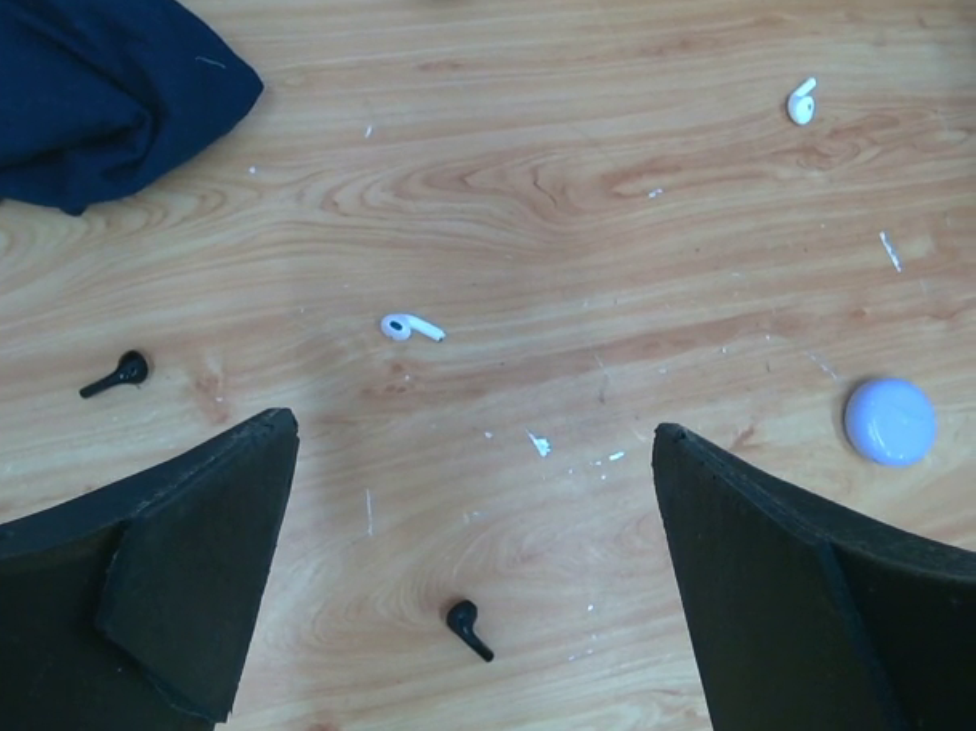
To line the white earbud at pixel (800,105) up horizontally with the black earbud at pixel (460,617) in the image, which way should it slide, left or right? left
Would light from a torch held at the white earbud at pixel (800,105) have to travel right or left across the picture to reach the black earbud at pixel (460,617)? left
